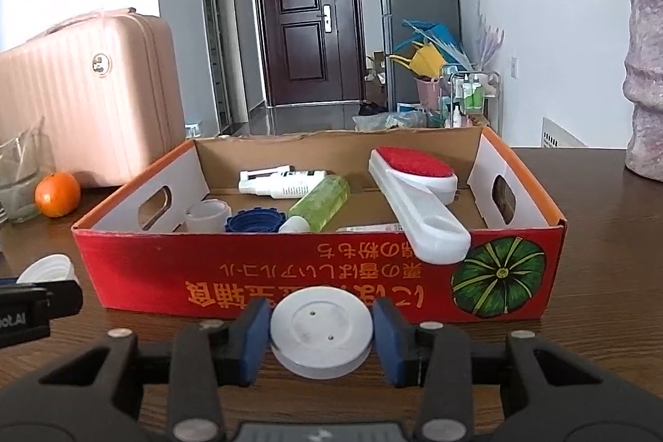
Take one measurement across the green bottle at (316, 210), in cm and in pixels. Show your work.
Physical size ≈ 3.2 cm
Edges: (303, 196), (328, 222)
Size in pixels = √((328 − 303)² + (222 − 196)²) = 36 px
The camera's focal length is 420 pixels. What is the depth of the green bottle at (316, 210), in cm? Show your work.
Depth = focal length × physical size ÷ size in pixels = 420 × 3.2 ÷ 36 = 37.3 cm
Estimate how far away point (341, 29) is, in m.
4.395
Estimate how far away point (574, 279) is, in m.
0.281
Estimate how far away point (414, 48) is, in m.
2.625
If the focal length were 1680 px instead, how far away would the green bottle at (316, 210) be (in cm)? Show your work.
Depth = focal length × physical size ÷ size in pixels = 1680 × 3.2 ÷ 36 = 149.3 cm
